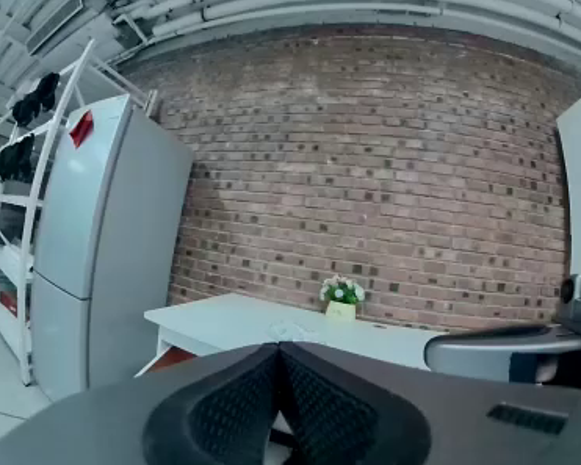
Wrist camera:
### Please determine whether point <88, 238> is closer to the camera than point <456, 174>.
Yes

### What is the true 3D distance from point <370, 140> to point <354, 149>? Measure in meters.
It's about 0.096 m.

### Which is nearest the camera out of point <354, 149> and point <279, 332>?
The nearer one is point <279, 332>.

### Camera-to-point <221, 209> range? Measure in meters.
The depth is 1.243 m.

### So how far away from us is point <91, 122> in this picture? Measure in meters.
The depth is 0.758 m.

